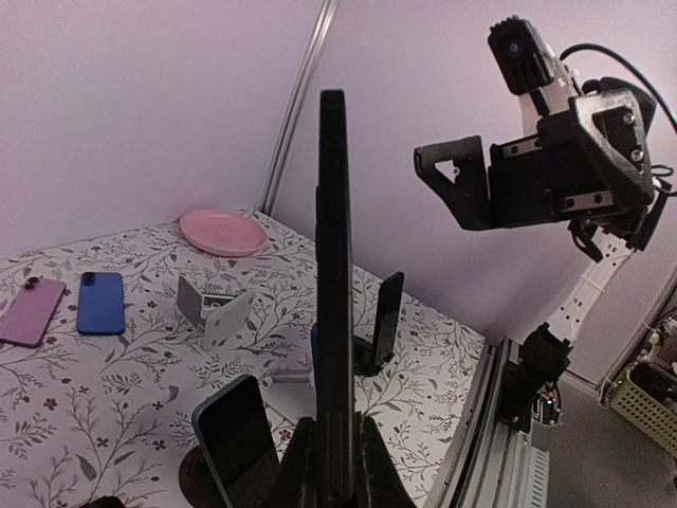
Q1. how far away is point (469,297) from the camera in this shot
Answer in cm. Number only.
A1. 80

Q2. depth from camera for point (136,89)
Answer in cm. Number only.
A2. 54

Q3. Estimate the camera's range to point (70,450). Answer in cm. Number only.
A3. 26

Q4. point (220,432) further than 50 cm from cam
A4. Nope

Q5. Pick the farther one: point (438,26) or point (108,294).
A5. point (438,26)

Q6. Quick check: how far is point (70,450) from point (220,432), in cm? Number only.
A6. 19

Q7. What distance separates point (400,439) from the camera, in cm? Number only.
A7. 43

